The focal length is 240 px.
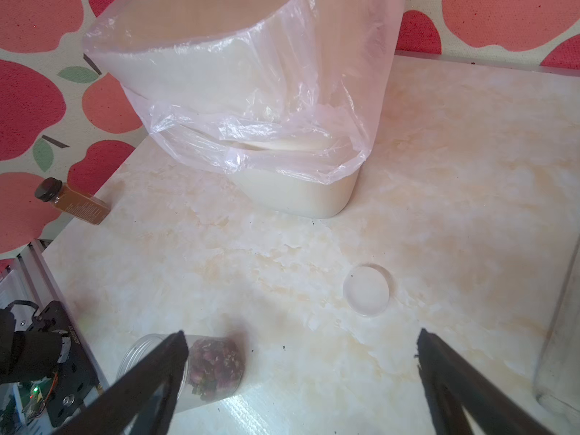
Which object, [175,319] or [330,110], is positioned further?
[175,319]

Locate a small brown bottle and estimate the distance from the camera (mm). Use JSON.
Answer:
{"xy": [74, 202], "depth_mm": 494}

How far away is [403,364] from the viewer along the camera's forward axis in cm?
26.4

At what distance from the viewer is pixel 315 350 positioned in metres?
0.300

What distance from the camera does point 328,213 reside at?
348 mm

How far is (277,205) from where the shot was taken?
36.1cm

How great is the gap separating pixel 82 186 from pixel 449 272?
795 millimetres

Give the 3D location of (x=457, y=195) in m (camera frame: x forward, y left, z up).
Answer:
(0.315, -0.225, 0.028)

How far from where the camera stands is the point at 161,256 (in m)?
0.446

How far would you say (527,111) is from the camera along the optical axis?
12.94 inches

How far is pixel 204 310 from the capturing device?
0.373 metres

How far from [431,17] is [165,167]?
1.943 feet

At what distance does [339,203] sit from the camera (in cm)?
33.2

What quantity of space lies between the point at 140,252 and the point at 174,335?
43.5 centimetres

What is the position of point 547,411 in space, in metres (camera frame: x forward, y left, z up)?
(0.214, -0.232, -0.163)

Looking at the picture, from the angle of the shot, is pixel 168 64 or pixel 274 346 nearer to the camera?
pixel 168 64

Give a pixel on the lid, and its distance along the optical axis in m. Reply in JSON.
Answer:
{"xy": [368, 290], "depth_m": 0.306}

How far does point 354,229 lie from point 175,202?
35.2cm

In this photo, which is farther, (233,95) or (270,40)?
(233,95)
